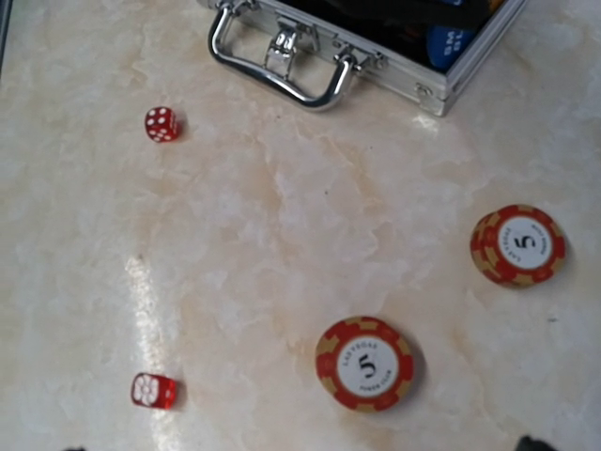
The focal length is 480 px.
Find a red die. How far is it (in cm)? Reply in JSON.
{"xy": [153, 390], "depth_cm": 20.8}
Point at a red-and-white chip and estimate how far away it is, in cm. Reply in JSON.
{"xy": [363, 359], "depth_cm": 20.4}
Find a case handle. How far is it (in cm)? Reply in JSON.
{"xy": [257, 72], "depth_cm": 28.4}
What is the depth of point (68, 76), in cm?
32.6
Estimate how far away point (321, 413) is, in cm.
20.9
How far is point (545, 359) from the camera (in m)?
0.204
